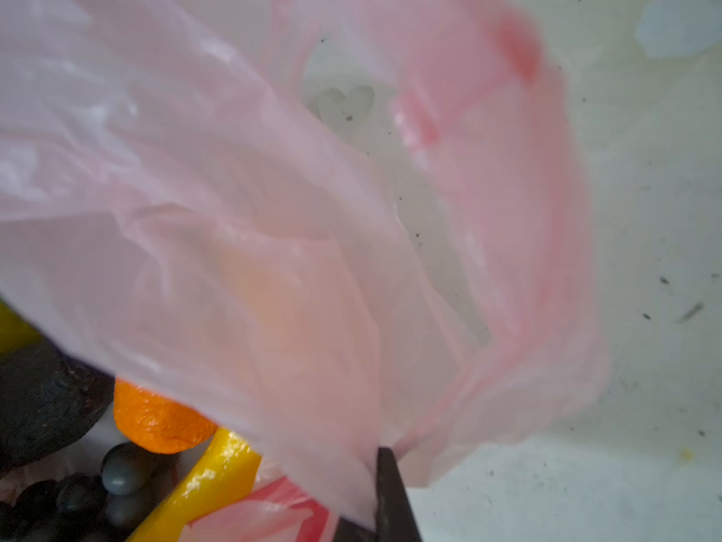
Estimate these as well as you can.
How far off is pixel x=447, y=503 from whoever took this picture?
The depth is 12.9 cm.
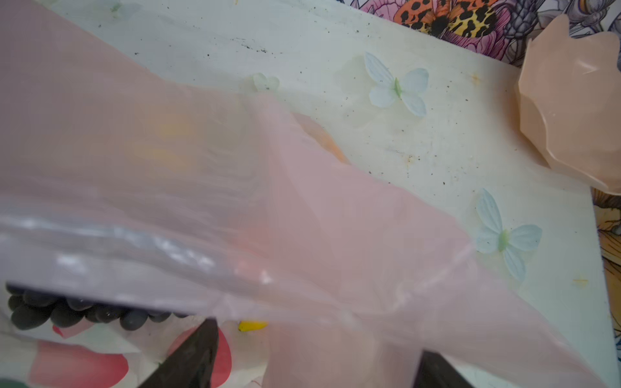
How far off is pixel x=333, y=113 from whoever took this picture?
The depth is 28.6 cm.
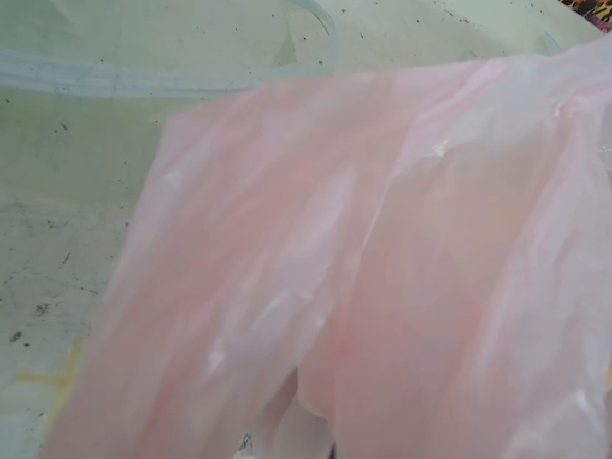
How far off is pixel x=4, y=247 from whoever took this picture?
The depth is 18.3 cm.
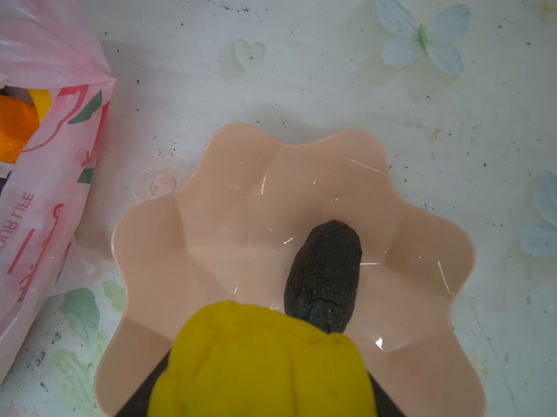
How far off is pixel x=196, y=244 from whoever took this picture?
The depth is 19.0 cm.
